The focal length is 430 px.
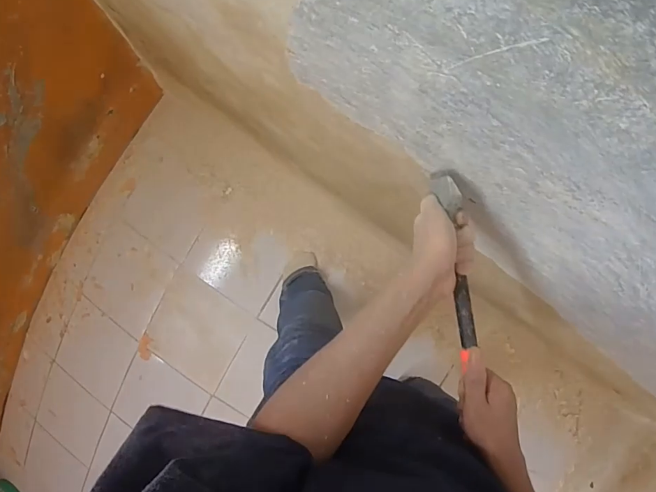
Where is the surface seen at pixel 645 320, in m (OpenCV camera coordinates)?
(0.386, 0.093, 0.418)

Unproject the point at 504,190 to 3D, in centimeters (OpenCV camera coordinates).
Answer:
(17.7, -5.7, 40.8)

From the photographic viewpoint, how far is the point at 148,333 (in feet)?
4.62

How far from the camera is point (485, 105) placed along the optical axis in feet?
0.95

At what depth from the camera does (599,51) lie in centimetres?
16.0

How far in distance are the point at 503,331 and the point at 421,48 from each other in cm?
125.4

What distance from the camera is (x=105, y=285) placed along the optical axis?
142.9 cm

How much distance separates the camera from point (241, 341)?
138.1 cm

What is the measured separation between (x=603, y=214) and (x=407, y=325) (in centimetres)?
21.7

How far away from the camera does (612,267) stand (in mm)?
373

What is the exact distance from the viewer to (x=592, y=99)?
0.639 ft

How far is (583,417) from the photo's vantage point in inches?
51.78

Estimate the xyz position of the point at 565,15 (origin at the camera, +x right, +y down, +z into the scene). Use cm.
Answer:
(10.5, -11.0, 15.7)

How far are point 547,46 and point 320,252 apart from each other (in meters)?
1.18

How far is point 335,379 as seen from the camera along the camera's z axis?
1.218 ft

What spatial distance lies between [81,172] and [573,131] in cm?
151.2
